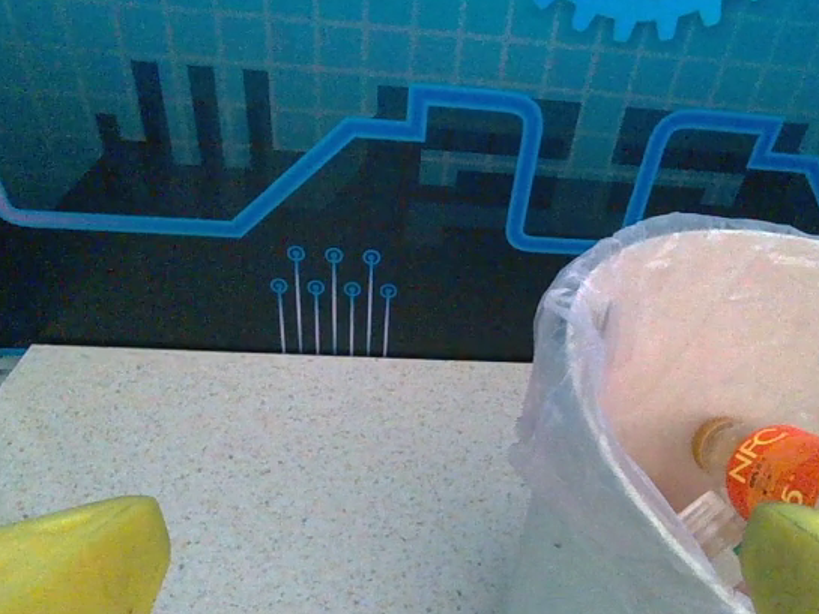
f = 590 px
Is nudging the orange-label bottle at (783, 463) to the right in the camera frame the way to close the gap between it and the gripper?
=> No
In the camera view, which side of the orange-label bottle at (783, 463), right or left, faces away from the gripper?
=> Right
Moving the bin at (687, 320) the greatest distance sideways to touch a side border, which border, right or left, would it touch?
=> Left
